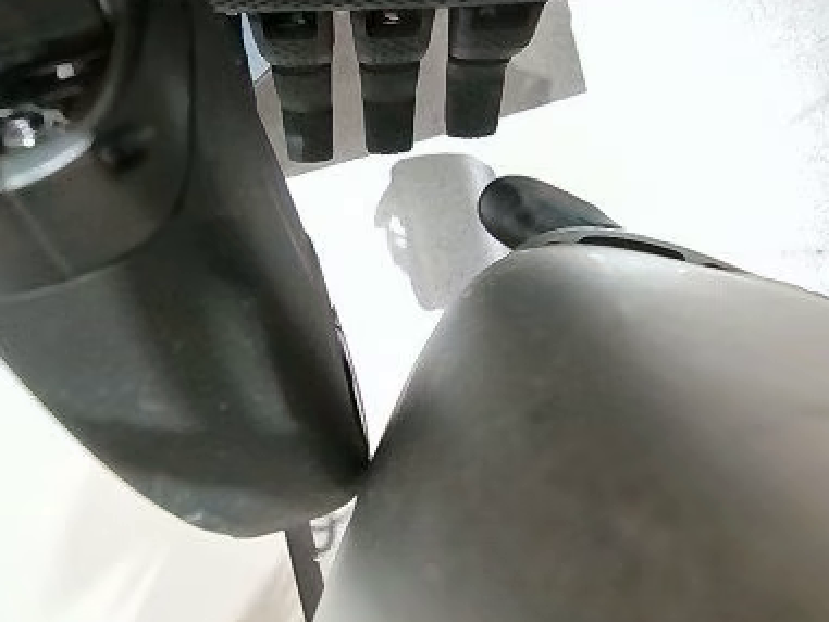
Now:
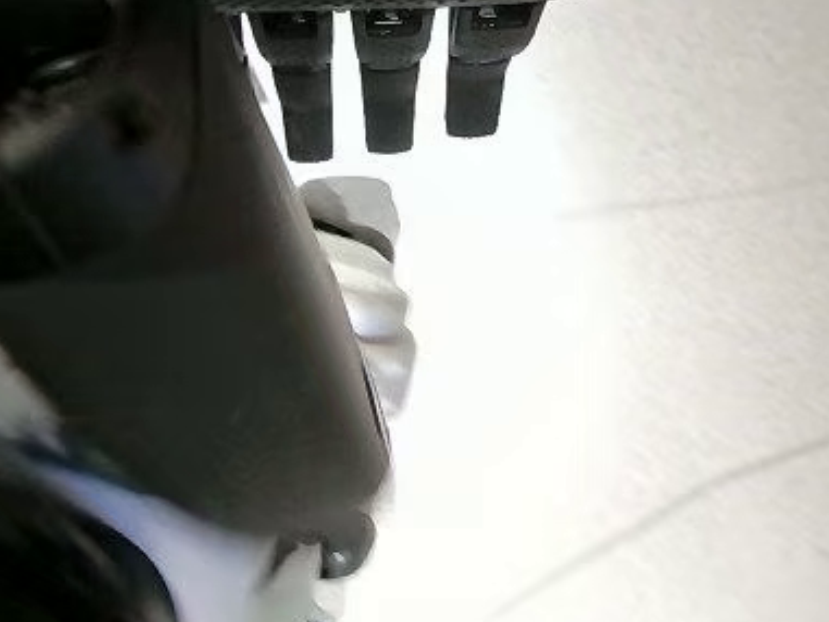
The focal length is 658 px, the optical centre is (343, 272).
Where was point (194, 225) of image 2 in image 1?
on the gripper
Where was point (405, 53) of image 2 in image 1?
on the gripper
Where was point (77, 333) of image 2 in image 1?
on the gripper
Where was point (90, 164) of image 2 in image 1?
on the gripper
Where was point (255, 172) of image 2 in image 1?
on the gripper
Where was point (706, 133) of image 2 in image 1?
out of view
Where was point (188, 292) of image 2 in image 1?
on the gripper
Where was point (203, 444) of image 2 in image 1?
on the gripper
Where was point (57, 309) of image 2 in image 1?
on the gripper
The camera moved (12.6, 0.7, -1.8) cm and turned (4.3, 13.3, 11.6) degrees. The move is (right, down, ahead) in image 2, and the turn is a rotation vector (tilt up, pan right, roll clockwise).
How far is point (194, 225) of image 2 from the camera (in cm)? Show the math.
In image 1: it moves with the camera, so can't triangulate
Depth by eye ≈ 6.2 cm
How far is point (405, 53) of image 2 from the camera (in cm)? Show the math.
In image 1: it moves with the camera, so can't triangulate
Depth by eye ≈ 15.9 cm
